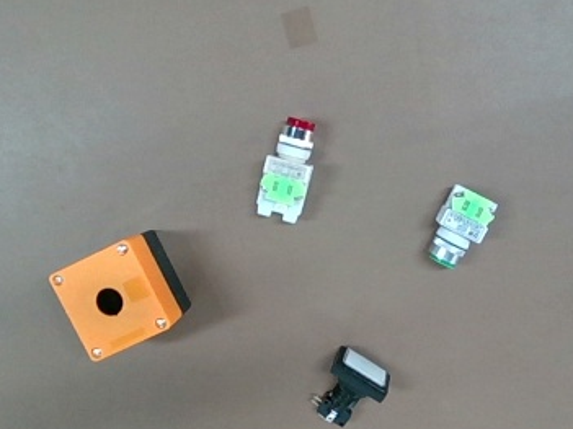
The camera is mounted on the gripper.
Between point 133,322 and point 327,82, how far is it in cm?
Going straight from point 327,82 to point 133,322 covers 24.6 centimetres.
What's the distance to point 66,25 from the camera position in cm?
The z-distance from the camera to point 66,25 is 53.9 centimetres.
Point 281,227 is how far from point 66,25 in cm?
Point 281,227 lies at a distance from point 66,25 of about 24.5 centimetres.
